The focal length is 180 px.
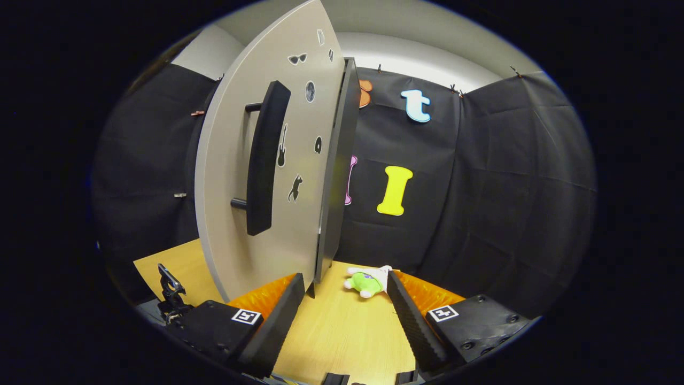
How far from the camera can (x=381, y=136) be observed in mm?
839

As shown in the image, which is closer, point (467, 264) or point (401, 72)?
point (467, 264)

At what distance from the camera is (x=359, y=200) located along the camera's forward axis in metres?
0.89

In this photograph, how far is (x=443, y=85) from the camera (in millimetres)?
791

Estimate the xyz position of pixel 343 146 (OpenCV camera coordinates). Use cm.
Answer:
(0.1, -15.9, 46.7)

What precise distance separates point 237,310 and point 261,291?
0.04 meters

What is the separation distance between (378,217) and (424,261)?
17.88 inches

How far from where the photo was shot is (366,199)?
2.912 ft

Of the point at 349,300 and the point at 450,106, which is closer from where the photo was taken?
the point at 349,300

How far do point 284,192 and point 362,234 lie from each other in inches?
30.29

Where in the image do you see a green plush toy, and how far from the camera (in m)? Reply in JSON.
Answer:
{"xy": [364, 283], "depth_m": 0.522}

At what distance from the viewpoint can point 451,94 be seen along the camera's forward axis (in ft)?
2.56

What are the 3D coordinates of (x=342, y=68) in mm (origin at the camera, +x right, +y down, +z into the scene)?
(-2, -399, 350)

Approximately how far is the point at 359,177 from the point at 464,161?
1.994ft

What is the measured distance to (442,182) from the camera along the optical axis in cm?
85.7

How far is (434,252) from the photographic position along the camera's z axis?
33.72 inches

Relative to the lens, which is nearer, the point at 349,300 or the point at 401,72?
the point at 349,300

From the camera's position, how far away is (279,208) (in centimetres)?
20.6
